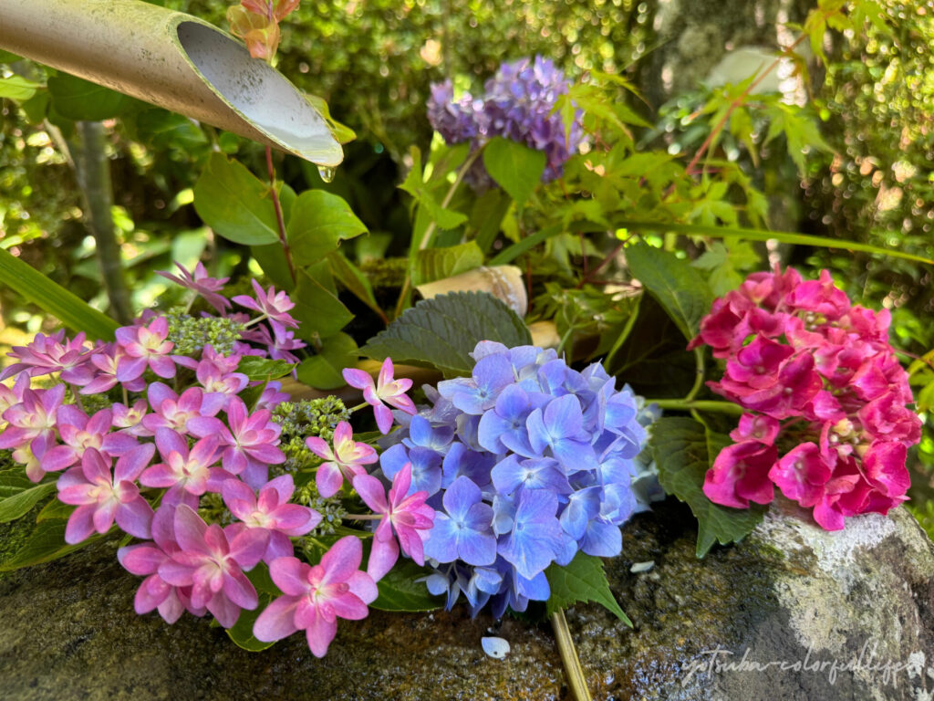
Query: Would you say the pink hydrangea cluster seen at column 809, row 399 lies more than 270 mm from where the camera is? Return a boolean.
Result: true
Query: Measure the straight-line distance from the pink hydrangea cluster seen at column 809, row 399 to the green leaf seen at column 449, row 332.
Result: ~210 mm
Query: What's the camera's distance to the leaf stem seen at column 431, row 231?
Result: ~650 mm
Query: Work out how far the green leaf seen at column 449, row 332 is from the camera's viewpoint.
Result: ~471 mm
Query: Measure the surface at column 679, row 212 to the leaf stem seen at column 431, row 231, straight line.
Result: ~202 mm
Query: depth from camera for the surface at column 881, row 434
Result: ~428 mm
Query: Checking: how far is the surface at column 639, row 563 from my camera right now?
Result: ~429 mm
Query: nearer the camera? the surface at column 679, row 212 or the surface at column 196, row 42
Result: the surface at column 196, row 42
